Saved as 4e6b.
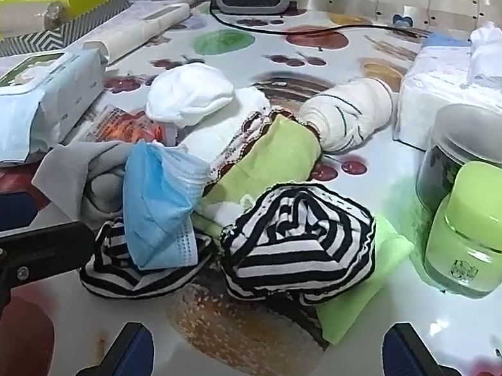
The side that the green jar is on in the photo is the right.
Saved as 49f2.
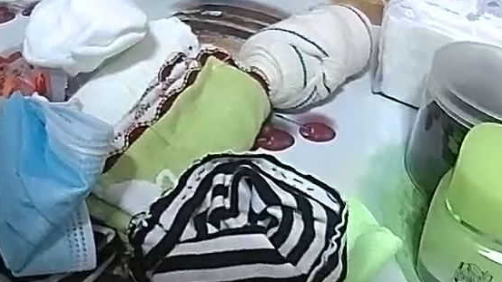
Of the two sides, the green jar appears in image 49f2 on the right.
